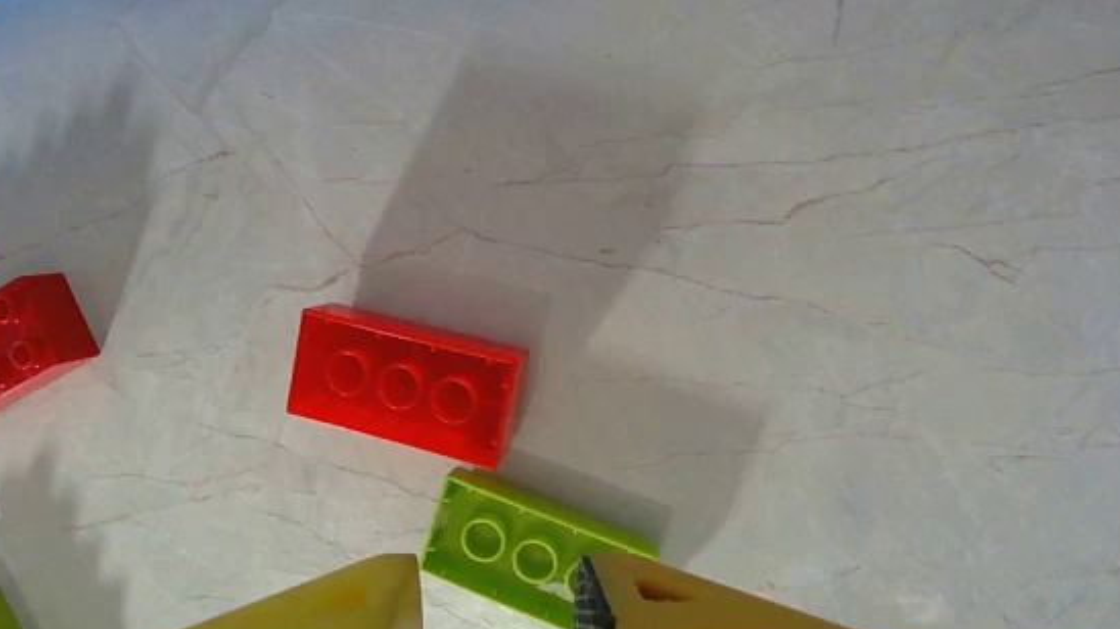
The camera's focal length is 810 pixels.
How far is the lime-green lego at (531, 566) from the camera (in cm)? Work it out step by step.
True size ≈ 3.3 cm
Edge pixels: (515, 607), (557, 505)
Size in pixels = √((557 - 515)² + (607 - 505)²) = 110 px
Depth = focal length · true size / size in pixels = 810 · 3.3 / 110 = 24.3 cm
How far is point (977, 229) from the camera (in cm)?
20.6
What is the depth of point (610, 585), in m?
0.080
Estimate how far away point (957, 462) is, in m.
0.212
